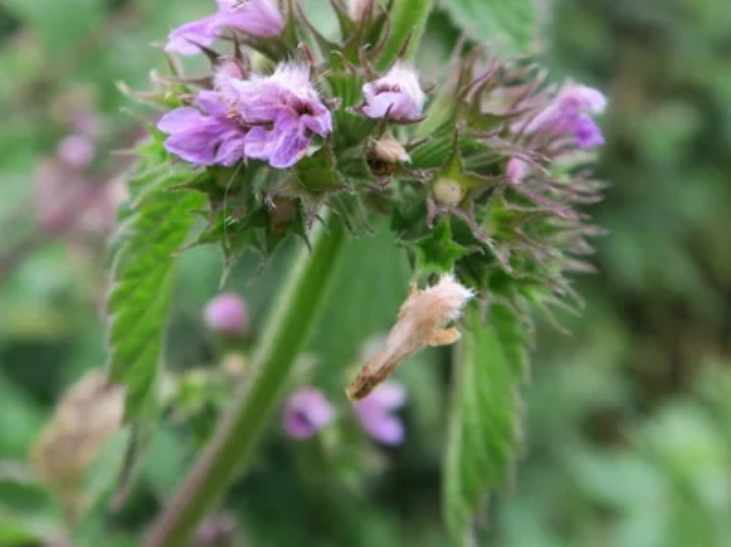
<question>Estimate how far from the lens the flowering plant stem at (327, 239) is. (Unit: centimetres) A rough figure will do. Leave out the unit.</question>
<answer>17</answer>
